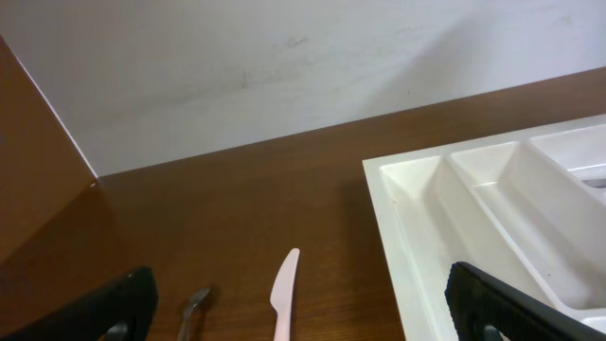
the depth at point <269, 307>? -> About 28.8 centimetres.
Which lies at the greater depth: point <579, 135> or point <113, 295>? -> Point <579, 135>.
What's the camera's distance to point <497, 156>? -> About 34.3 centimetres.
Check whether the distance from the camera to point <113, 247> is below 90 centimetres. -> Yes.
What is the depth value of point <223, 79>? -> About 56.2 centimetres.
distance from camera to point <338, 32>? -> About 52.0 centimetres.
